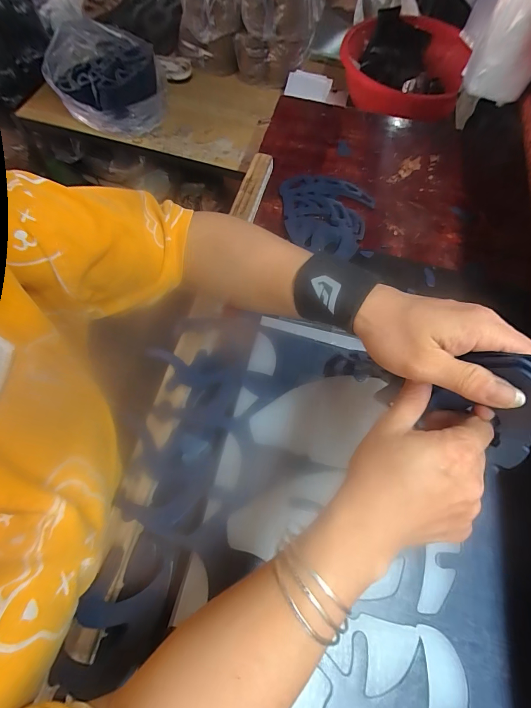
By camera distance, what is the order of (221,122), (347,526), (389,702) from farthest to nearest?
(221,122)
(389,702)
(347,526)

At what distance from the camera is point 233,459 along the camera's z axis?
13.59 inches

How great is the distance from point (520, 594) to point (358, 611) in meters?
0.153

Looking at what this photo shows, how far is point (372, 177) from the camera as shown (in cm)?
60.2

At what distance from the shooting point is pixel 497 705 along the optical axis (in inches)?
10.82

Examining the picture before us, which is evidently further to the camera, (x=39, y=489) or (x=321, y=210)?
(x=321, y=210)

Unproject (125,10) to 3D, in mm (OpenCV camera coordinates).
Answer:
(-444, -1089, 1031)

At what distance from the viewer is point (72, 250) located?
8.94 inches

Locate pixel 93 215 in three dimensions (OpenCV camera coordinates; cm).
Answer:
(-12.6, -10.2, 23.9)

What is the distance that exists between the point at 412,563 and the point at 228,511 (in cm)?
18.5

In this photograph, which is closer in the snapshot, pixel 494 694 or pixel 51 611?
pixel 51 611

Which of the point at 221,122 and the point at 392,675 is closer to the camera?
the point at 392,675

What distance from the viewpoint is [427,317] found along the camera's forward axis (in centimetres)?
19.4

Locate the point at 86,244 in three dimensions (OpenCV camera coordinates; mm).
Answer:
(-127, -78, 231)

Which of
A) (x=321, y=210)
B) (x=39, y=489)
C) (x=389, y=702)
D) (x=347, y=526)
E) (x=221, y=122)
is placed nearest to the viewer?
(x=347, y=526)

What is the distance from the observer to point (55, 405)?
24.6cm

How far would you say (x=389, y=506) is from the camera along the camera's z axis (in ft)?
0.633

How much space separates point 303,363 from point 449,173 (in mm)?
513

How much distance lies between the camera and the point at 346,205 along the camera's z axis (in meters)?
0.567

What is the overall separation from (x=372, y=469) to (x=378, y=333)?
0.282 ft

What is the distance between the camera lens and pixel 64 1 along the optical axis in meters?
1.092

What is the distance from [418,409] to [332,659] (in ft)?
0.793

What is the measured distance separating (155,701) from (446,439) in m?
0.214
